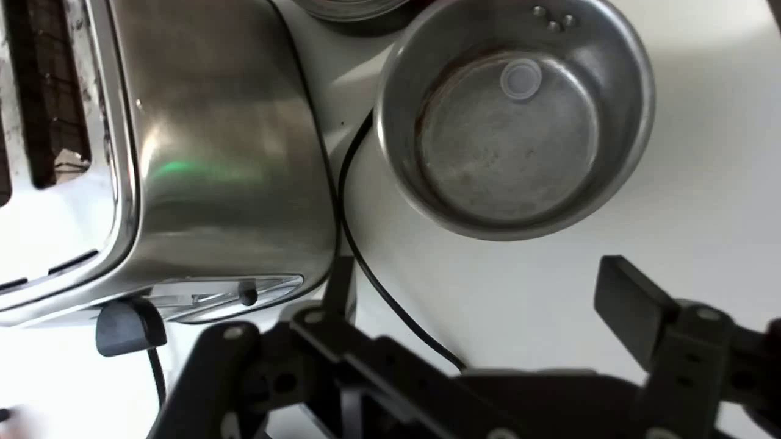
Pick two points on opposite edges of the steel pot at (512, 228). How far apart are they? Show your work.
Actual span ≈ 15.0 cm
Edges: (377, 120), (652, 120)
Apparent span = 652 - 377 = 275 px
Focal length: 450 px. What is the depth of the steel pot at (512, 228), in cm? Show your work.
Depth = focal length · actual span / apparent span = 450 · 15.0 / 275 = 24.5 cm
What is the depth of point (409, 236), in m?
0.34
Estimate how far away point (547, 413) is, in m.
0.09
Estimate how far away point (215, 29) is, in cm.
27.1
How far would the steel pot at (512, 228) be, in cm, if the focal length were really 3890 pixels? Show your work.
Depth = focal length · actual span / apparent span = 3890 · 15.0 / 275 = 212.2 cm
